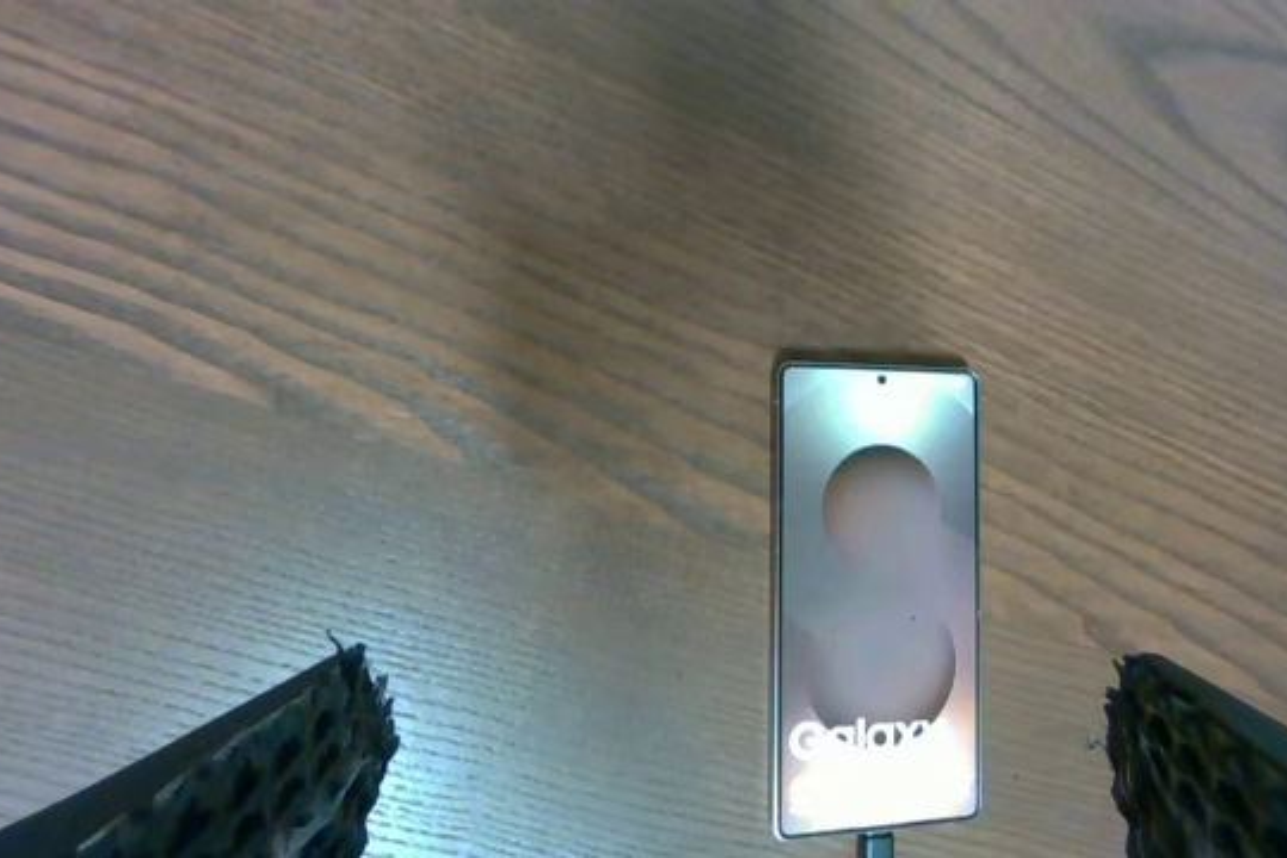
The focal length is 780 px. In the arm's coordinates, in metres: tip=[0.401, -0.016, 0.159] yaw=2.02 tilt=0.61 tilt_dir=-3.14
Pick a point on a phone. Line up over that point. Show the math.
Phone: at (880, 594)
Where the gripper would land: (579, 576)
Offset right in the picture ≈ 0.107 m
Offset up in the picture ≈ -0.008 m
Picture right, in the arm's axes = (cos(yaw), sin(yaw)) = (cos(2.02), sin(2.02)) = (-0.434, 0.901)
Picture up, in the arm's axes = (-sin(yaw), cos(yaw)) = (-0.901, -0.434)
Move = offset right × picture right + offset up × picture up = 0.107 × (-0.434, 0.901) + (-0.008) × (-0.901, -0.434) = (-0.039, 0.100) m
Target = tip + move = (0.401, -0.016) + (-0.039, 0.100) = (0.362, 0.084) m
Distance to move = √((-0.039)² + 0.100²) = 0.107 m
Lined up to begin with (within 0.02 m)? 0.107 ≥ 0.02, so no
